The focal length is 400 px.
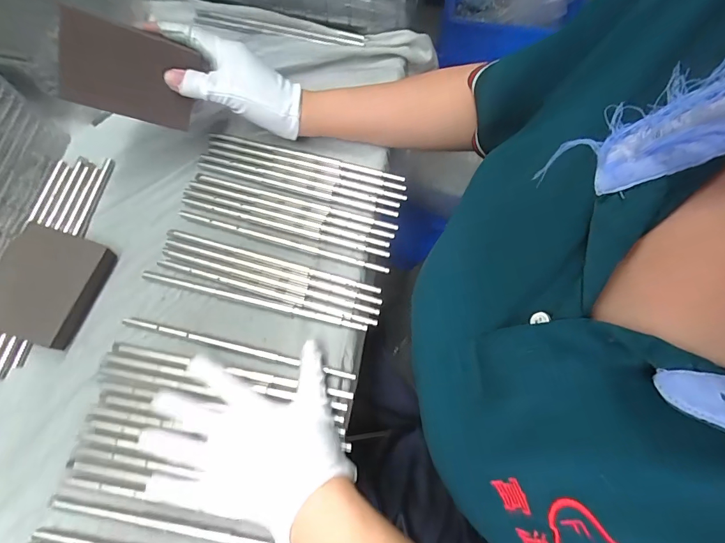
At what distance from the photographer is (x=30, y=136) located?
0.396m

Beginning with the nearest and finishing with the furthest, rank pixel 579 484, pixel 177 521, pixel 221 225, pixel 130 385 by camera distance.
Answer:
1. pixel 579 484
2. pixel 177 521
3. pixel 130 385
4. pixel 221 225

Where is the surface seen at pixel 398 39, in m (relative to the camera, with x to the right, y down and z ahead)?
(0.041, -0.264, 0.454)

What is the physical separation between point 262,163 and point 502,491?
353 millimetres

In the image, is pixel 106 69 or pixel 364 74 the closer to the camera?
pixel 106 69

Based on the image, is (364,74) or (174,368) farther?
(364,74)

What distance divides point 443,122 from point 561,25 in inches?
41.58

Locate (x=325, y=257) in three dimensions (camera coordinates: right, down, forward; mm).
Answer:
(-35, -13, 378)

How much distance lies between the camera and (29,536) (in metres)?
0.298

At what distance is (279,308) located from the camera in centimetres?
35.9

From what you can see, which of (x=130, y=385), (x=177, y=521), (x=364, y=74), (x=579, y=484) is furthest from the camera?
(x=364, y=74)

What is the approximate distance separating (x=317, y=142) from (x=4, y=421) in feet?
1.209

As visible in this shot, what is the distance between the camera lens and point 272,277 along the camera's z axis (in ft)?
1.203

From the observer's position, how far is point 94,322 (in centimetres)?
35.7

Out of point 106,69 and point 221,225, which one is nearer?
point 106,69

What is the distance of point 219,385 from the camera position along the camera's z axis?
0.333 metres

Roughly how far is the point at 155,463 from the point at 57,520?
0.261ft

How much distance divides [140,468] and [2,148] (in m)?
0.315

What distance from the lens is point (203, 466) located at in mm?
302

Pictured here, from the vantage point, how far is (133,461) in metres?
0.314

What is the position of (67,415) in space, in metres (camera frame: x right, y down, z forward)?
(-0.244, 0.119, 0.331)

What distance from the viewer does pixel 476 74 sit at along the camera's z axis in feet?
1.215

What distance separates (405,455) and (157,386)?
29.5cm
